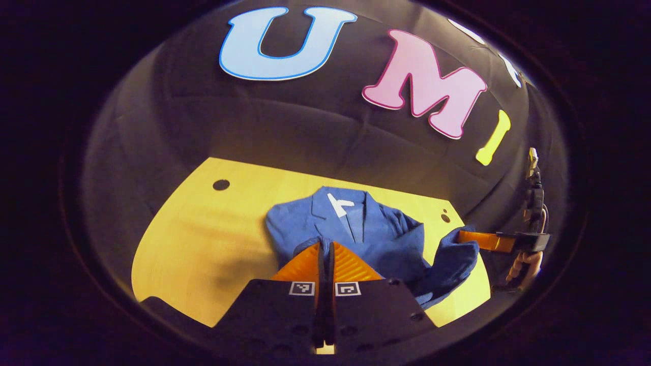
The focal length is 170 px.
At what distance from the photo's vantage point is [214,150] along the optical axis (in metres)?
0.417

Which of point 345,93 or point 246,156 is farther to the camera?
point 246,156

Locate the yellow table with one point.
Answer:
(203, 229)

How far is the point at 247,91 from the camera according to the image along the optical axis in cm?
28.2

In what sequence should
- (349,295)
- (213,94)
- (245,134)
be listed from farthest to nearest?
(245,134), (213,94), (349,295)

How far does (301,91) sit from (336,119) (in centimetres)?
11.4

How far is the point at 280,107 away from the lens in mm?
324

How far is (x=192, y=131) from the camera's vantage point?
0.342 meters

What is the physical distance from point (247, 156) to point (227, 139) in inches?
3.47

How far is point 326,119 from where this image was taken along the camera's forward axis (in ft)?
1.155

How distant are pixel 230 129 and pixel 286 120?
16.2cm

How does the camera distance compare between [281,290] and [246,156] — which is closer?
[281,290]

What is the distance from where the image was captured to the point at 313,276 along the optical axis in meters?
0.085

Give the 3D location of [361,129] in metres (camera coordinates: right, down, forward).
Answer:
(0.091, -0.166, 0.373)

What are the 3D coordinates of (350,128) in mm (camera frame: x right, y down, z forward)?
(61, -166, 374)

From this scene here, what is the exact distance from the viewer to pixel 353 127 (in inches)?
14.56

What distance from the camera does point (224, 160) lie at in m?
0.450

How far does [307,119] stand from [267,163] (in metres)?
0.211
